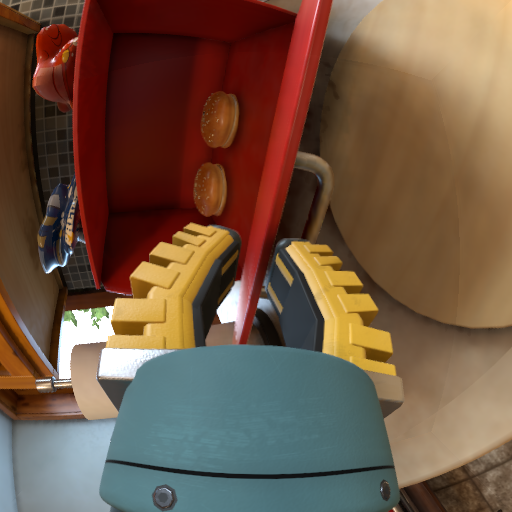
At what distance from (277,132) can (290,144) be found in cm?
7.7

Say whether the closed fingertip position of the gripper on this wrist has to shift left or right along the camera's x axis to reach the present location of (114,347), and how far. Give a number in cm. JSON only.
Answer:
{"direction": "left", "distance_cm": 3.4}

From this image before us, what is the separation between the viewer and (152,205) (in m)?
0.553

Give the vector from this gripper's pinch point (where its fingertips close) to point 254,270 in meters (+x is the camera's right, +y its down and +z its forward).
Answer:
(0.000, 0.000, 0.029)

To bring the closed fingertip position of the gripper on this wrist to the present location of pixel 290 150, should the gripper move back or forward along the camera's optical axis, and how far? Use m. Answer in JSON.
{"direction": "back", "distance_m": 0.018}

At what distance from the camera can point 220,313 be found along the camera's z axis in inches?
24.47

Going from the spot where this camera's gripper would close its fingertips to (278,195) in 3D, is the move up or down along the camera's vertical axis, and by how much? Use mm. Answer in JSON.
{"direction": "up", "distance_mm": 35}

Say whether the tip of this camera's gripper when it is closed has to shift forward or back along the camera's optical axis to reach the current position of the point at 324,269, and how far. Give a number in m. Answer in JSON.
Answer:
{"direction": "back", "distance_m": 0.018}

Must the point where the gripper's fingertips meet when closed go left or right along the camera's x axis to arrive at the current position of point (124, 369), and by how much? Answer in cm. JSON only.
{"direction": "left", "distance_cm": 2.9}

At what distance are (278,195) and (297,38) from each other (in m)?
0.126

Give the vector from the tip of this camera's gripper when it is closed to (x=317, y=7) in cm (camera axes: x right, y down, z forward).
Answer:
(2.5, -10.4, -5.3)

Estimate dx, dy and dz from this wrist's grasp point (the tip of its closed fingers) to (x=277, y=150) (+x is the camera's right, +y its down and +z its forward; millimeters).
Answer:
(13, -66, 17)

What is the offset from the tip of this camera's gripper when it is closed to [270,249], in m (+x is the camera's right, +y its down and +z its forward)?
(0.008, -0.011, 0.011)

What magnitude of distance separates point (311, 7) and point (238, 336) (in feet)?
0.701

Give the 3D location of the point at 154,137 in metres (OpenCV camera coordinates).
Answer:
(-0.207, -0.242, 0.465)

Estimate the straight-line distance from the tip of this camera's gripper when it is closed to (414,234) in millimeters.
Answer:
112

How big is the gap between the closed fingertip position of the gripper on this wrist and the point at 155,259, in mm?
46

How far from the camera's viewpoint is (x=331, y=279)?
9.5cm

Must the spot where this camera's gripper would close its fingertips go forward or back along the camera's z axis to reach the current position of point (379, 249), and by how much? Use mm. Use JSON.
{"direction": "forward", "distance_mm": 60}

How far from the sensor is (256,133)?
0.347 m
